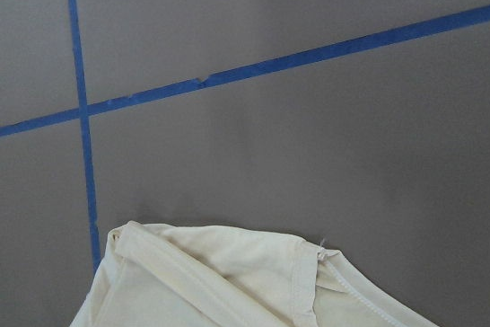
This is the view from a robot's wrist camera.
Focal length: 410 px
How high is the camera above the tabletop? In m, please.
The camera is at 0.287 metres.
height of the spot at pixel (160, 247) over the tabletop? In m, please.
It's 0.015 metres up.
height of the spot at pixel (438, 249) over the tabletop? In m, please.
Its height is 0.000 metres.
